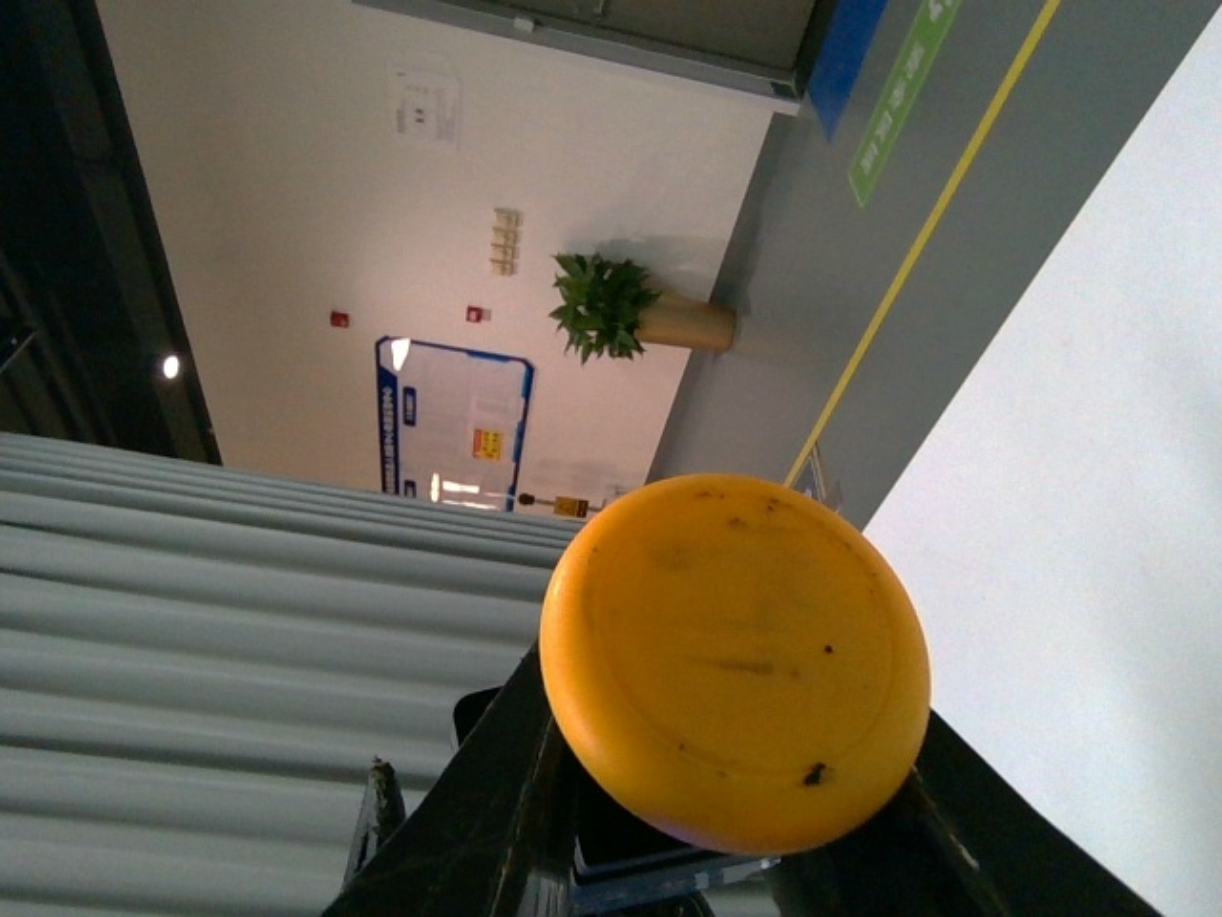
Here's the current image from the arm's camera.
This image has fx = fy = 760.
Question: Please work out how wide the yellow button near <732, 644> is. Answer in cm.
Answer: 3.5cm wide.

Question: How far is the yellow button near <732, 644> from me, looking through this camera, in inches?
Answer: Roughly 2.6in.

